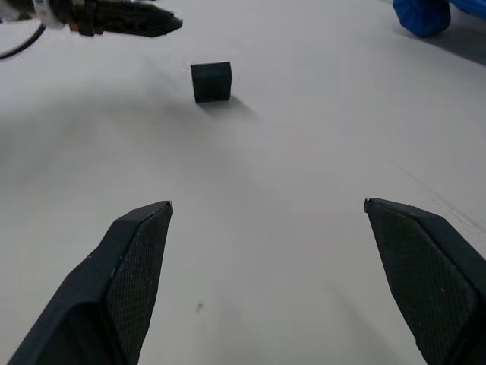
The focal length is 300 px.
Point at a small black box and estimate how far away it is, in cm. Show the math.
Position in the image: (211, 77)
Edge pixels: (210, 63), (214, 101)
Apparent size = √((214 − 210)² + (101 − 63)²) = 38 px
Physical size ≈ 4.4 cm
Distance from the camera = focal length × physical size / apparent size = 300 × 4.4 / 38 = 34.7 cm
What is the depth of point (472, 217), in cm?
24.7
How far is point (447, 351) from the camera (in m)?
0.06
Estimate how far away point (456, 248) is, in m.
0.07
